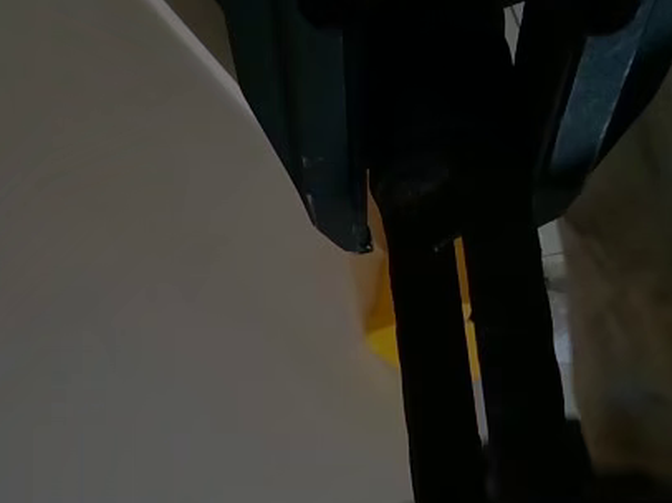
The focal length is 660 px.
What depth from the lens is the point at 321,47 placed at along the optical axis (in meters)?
0.066

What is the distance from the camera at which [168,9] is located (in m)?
0.765

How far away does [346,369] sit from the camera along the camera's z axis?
3.056 ft

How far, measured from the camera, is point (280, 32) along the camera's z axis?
6.6 centimetres

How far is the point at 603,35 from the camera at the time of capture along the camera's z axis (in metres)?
0.064

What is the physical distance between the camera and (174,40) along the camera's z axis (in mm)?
770

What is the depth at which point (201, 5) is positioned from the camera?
2.628ft
